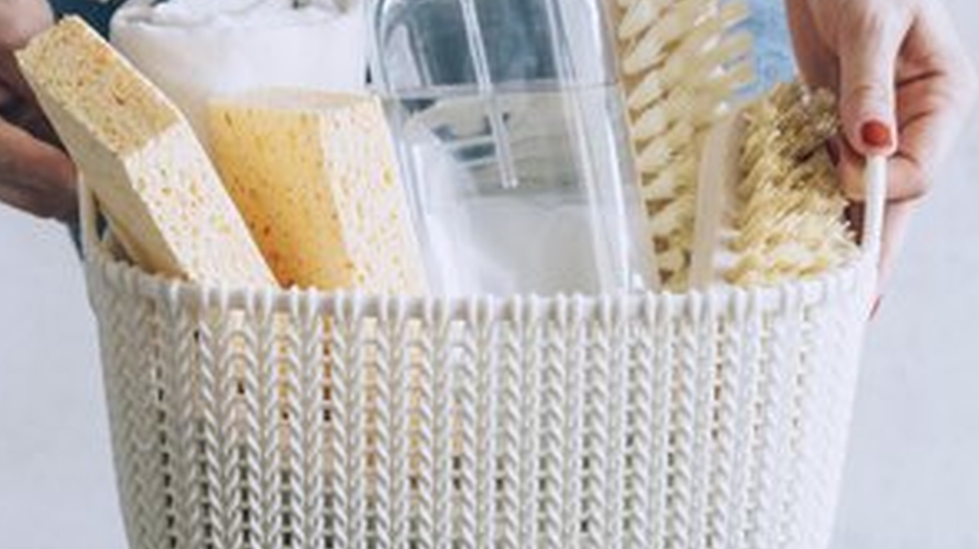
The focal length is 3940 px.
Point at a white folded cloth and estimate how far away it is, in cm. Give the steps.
Pixel: (249, 34)
Endpoints: (120, 51), (362, 18)
Size in pixels = sqrt((362 - 120)^2 + (51 - 18)^2) = 244 px
Real size: about 9.2 cm
Depth = focal length * real size / size in pixels = 3940 * 9.2 / 244 = 148.6 cm
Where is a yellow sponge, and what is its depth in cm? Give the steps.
Pixel: (140, 160)
Endpoints: (44, 31), (233, 282)
Size in pixels = sqrt((233 - 44)^2 + (282 - 31)^2) = 314 px
Real size: about 11.3 cm
Depth = focal length * real size / size in pixels = 3940 * 11.3 / 314 = 141.8 cm
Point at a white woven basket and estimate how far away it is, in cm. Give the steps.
Pixel: (477, 467)
Endpoints: (120, 461), (841, 467)
Size in pixels = sqrt((841 - 120)^2 + (467 - 461)^2) = 721 px
Real size: about 26.9 cm
Depth = focal length * real size / size in pixels = 3940 * 26.9 / 721 = 147.0 cm
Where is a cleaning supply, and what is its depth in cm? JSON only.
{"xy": [497, 38], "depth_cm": 156.2}
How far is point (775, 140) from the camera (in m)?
1.511
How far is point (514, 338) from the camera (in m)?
1.424
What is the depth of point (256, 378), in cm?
143.6
